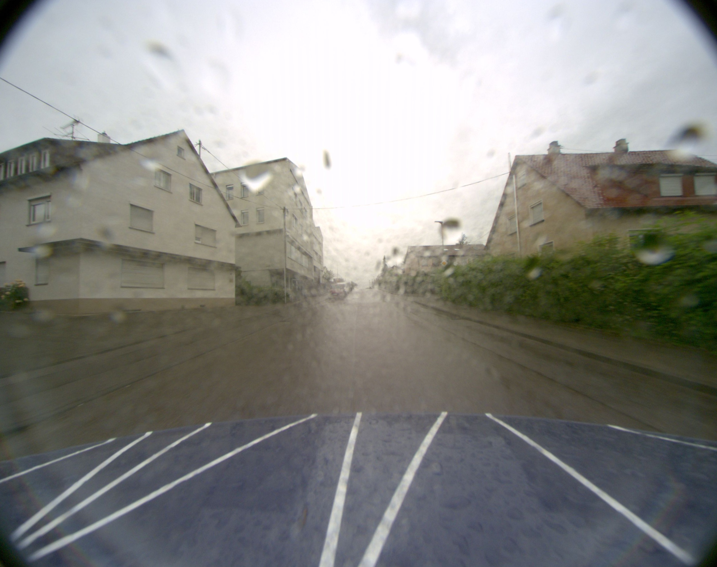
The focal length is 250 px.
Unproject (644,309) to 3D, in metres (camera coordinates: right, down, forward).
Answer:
(6.23, 0.51, 5.51)

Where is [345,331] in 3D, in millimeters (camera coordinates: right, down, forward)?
(-538, 1653, 9273)

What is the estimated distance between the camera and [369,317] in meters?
12.5

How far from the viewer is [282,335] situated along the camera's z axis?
8772mm

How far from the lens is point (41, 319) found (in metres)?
10.7

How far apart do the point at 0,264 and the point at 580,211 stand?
29.7m

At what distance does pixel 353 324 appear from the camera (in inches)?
412

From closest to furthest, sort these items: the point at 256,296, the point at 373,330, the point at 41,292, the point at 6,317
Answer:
the point at 373,330 → the point at 6,317 → the point at 41,292 → the point at 256,296

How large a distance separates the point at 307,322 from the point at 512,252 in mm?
14894

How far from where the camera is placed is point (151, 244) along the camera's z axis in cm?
1453

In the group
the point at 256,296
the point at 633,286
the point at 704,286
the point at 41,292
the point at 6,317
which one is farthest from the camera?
the point at 256,296

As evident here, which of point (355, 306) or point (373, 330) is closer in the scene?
point (373, 330)

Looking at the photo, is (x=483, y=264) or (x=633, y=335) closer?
(x=633, y=335)

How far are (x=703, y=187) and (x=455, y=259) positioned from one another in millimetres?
36249

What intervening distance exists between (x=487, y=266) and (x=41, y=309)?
2164cm

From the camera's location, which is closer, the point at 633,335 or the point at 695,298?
the point at 695,298

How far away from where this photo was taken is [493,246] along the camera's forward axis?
19958 millimetres

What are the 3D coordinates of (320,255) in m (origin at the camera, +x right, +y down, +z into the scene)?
(-9.54, -7.51, 61.01)

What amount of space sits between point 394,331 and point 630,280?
6.13 metres

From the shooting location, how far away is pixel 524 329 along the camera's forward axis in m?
9.69

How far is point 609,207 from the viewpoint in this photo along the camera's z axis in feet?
38.4

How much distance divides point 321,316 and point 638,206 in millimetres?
16025

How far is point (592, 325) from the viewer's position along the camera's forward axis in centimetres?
681
